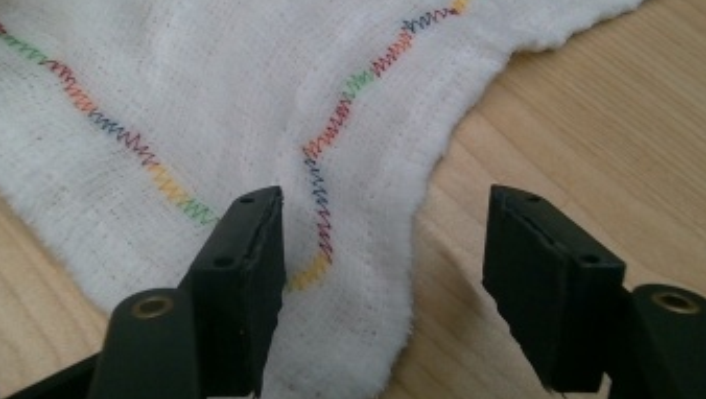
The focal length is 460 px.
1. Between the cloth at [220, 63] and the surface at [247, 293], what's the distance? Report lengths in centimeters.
8
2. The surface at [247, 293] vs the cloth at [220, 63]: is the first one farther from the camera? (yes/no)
no
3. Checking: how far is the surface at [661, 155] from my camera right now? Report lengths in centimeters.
14
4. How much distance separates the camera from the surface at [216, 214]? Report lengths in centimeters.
10
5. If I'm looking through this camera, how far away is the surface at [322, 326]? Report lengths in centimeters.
9
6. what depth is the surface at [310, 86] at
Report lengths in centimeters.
12
